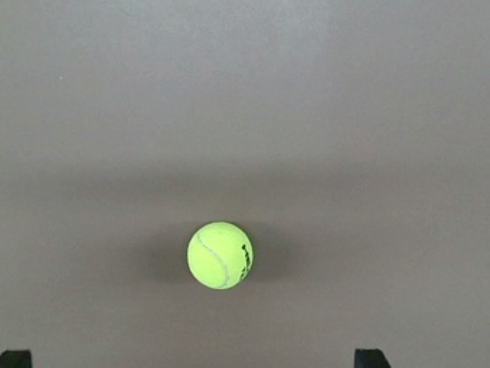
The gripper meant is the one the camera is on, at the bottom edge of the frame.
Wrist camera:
**Question:** Please find the distance between the tennis ball at (220, 253) and the gripper's fingertips. Report lengths in mm.
**Answer:** 353

